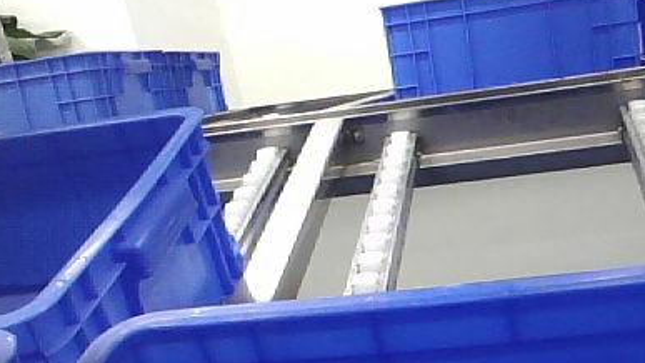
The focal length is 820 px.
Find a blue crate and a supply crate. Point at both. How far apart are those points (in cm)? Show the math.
Blue crate: at (572, 27), depth ≈ 139.2 cm
Supply crate: at (45, 237), depth ≈ 79.3 cm
Gap across the image ≈ 71.2 cm
Depth gap = 139.2 − 79.3 = 59.9 cm
Straight-line distance = √(gap across the image² + depth gap²) = √(71.2² + 59.9²) = 93.0 cm
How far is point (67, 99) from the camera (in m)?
1.490
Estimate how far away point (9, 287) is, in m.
0.824
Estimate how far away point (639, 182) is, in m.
0.951
